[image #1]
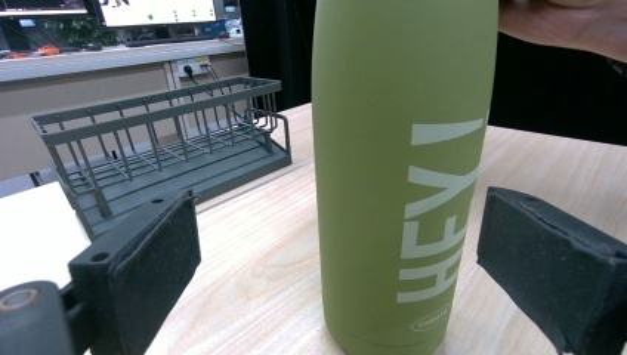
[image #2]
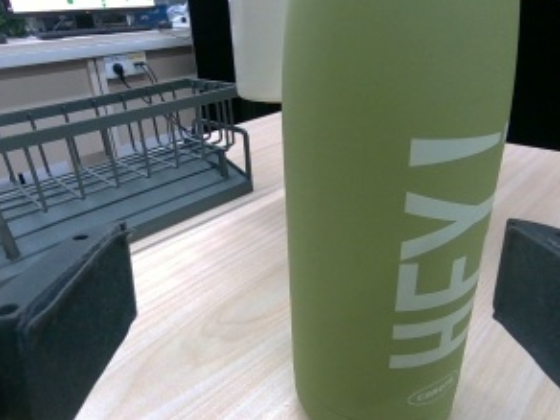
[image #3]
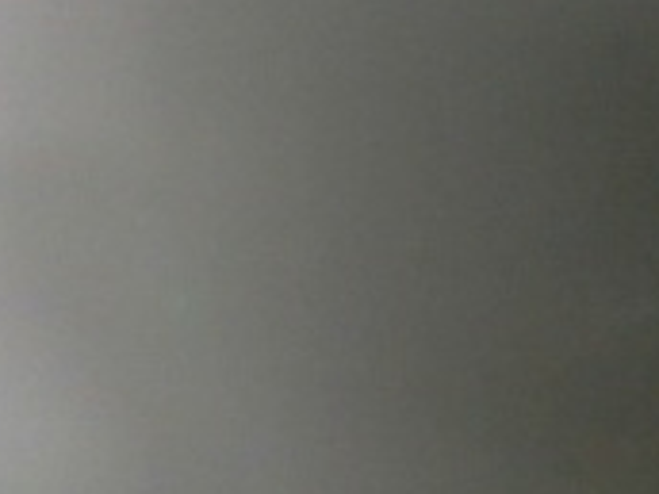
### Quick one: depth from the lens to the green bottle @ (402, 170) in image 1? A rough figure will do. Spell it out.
Eleven centimetres.

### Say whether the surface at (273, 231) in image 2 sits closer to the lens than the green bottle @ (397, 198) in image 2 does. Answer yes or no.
No.

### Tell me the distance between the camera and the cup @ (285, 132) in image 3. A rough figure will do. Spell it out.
Five centimetres.

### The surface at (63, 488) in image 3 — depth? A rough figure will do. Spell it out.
Six centimetres.

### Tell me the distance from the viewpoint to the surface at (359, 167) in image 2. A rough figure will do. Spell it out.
Eleven centimetres.

